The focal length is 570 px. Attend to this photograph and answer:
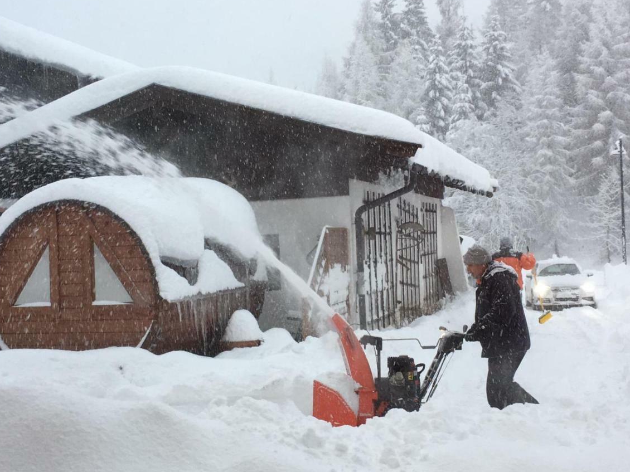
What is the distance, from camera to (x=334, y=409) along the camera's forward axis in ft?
13.8

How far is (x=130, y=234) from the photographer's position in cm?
651

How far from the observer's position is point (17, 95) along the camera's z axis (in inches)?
598

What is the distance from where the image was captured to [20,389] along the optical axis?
135 inches

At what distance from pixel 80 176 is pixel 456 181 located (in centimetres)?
788

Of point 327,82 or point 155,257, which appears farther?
point 327,82

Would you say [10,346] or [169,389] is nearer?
[169,389]

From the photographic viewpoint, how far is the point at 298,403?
199 inches

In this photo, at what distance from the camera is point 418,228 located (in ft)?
36.2

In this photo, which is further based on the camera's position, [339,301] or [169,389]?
[339,301]

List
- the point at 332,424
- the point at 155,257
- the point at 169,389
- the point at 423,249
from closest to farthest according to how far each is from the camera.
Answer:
the point at 332,424 < the point at 169,389 < the point at 155,257 < the point at 423,249

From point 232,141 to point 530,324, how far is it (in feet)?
22.8

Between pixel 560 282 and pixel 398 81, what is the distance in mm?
29025

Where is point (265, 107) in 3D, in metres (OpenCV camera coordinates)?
(-0.74, -1.91, 8.50)

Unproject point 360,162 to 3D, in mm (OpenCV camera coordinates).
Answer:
(756, -1224, 9469)

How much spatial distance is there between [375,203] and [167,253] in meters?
3.98

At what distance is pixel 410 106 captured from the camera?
1550 inches

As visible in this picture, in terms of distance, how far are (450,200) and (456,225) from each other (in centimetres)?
1845

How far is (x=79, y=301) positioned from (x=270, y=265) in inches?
134

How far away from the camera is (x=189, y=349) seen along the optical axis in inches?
275

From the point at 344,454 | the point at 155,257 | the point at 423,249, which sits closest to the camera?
the point at 344,454

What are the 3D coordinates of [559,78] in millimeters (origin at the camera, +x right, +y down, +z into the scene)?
(17506, -11298, 40705)

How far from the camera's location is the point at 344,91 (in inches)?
1857
